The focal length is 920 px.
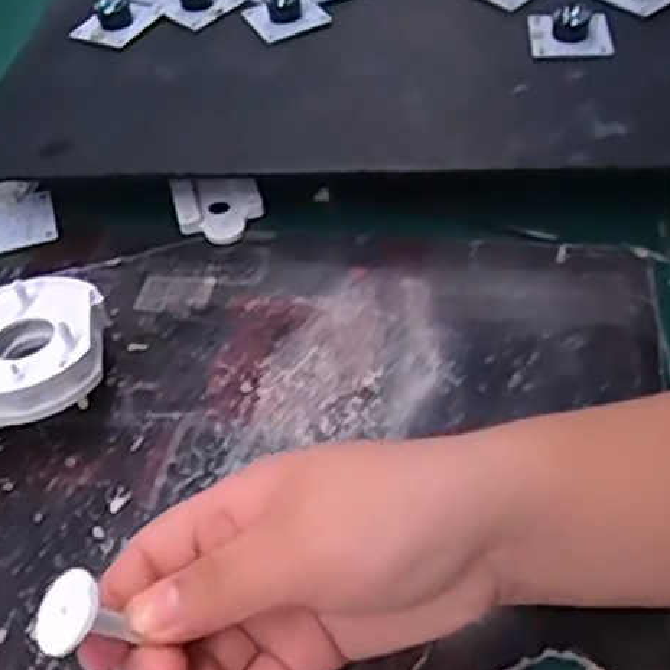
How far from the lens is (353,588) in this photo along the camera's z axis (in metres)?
0.255

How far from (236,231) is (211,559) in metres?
0.243

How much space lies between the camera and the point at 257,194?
0.483 metres

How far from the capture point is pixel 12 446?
15.88 inches

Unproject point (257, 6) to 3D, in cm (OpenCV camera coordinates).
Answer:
(-4.8, -20.3, 56.0)

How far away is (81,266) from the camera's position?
47.3 centimetres

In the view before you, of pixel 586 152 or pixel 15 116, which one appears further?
pixel 15 116

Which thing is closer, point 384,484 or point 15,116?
point 384,484

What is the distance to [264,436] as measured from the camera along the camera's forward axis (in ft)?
1.284

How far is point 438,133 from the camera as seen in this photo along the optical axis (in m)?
0.466

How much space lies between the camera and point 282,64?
1.695 ft

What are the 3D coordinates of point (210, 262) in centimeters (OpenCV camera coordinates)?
(-6.3, -3.7, 46.8)

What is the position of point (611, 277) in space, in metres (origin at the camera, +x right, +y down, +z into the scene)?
(0.130, -0.027, 0.428)

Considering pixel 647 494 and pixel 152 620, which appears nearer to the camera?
pixel 152 620

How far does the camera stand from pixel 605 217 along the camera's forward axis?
44.2cm

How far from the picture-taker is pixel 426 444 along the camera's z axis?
27.9 cm

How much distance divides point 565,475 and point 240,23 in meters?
0.380

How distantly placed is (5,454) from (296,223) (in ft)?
0.579

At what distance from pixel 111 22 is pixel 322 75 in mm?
146

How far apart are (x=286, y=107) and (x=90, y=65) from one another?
12.9 cm

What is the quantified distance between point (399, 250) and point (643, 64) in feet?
0.570

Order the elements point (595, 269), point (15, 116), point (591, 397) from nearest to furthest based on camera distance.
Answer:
point (591, 397), point (595, 269), point (15, 116)

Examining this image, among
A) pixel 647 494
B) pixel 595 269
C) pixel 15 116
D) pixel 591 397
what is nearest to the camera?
pixel 647 494
